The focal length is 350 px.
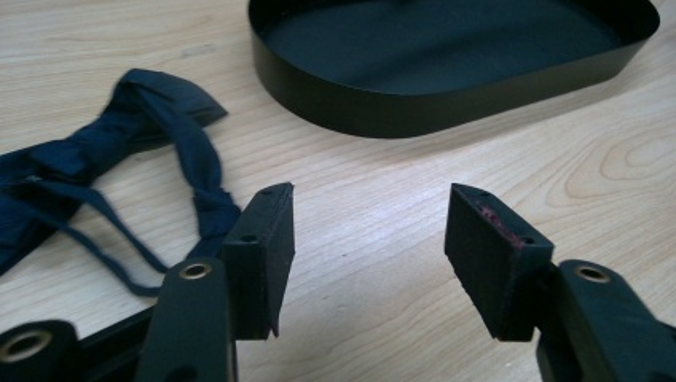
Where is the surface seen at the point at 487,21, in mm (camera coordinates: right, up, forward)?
(117, 134, 271)

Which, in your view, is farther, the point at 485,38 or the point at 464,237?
the point at 485,38

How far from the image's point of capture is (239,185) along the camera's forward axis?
160 millimetres

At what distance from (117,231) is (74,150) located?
38 mm

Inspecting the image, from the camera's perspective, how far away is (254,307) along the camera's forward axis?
0.071 metres

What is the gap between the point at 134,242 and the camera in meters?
0.129

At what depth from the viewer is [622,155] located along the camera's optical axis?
0.644ft

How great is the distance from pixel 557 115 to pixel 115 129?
0.243 metres

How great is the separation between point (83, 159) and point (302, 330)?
4.43 inches

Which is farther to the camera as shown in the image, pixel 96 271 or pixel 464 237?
pixel 96 271

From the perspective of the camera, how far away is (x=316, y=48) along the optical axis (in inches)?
8.98

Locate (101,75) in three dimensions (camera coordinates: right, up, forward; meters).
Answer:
(-0.136, 0.066, 0.196)

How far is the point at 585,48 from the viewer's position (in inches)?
10.26

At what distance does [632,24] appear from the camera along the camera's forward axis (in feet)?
0.860

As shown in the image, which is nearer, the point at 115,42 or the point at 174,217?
the point at 174,217

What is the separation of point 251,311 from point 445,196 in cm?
12.1

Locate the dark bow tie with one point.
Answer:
[112,150]

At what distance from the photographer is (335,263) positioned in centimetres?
14.1
